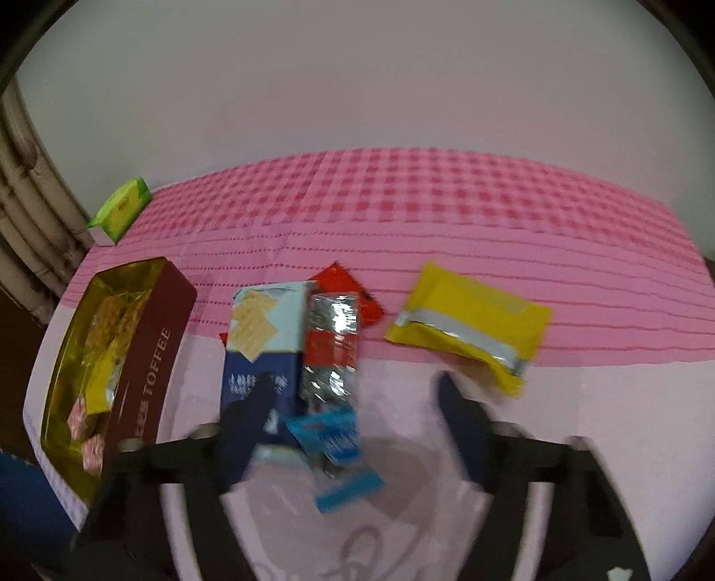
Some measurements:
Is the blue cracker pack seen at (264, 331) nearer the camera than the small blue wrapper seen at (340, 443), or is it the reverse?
small blue wrapper

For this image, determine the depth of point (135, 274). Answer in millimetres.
230

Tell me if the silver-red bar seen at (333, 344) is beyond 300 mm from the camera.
no

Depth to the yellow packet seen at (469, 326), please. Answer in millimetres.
158

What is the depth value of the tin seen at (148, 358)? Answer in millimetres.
172

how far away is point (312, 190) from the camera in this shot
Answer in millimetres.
302

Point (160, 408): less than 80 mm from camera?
no

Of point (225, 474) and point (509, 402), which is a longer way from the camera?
point (509, 402)

